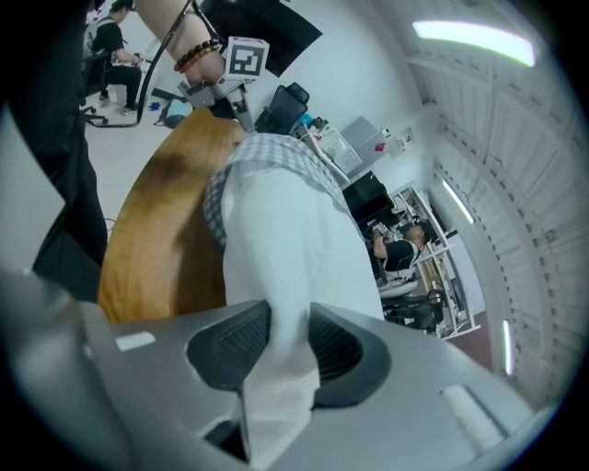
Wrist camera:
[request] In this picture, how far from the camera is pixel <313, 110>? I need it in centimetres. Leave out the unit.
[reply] 157.2
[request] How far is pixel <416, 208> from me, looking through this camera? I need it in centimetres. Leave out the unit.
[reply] 316.1
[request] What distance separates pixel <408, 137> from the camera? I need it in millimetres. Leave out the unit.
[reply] 1801
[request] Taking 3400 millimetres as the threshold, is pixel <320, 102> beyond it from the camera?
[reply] No
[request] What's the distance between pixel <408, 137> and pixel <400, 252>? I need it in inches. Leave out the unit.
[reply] 91.7
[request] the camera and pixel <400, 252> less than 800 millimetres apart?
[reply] No
